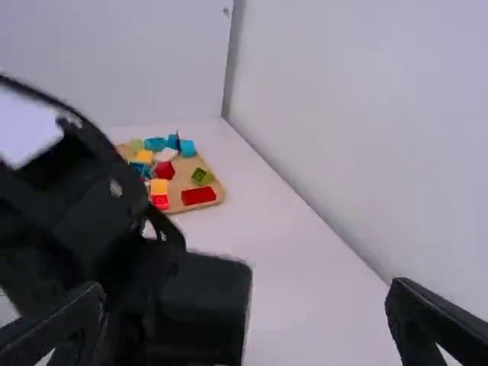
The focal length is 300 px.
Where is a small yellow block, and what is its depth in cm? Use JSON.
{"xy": [158, 184], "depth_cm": 60.4}
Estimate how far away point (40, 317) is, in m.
0.07
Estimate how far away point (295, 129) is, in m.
0.71
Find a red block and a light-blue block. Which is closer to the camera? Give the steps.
Red block: pixel (202, 194), depth: about 60.9 cm
Light-blue block: pixel (155, 144), depth: about 73.7 cm
Compare the depths: 60.9 < 73.7
Answer: red block
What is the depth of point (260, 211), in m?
0.63
